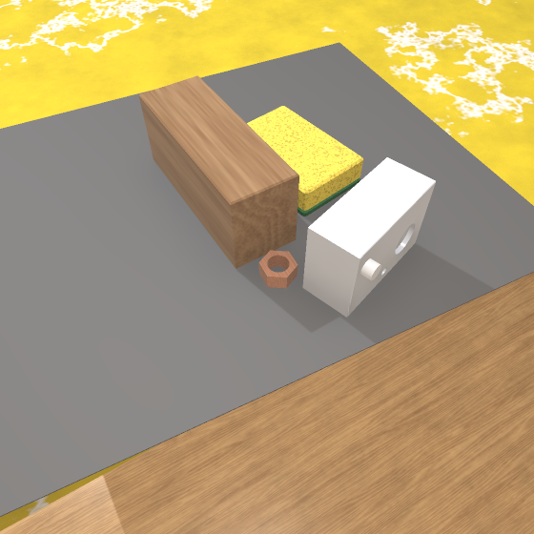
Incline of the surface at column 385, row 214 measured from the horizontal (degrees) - 0 degrees
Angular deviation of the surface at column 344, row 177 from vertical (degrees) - 1 degree
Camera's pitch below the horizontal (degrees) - 51 degrees
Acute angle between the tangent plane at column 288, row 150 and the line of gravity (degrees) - 90 degrees
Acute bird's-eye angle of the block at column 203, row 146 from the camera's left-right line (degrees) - 58 degrees
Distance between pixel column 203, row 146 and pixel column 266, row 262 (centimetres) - 10 centimeters
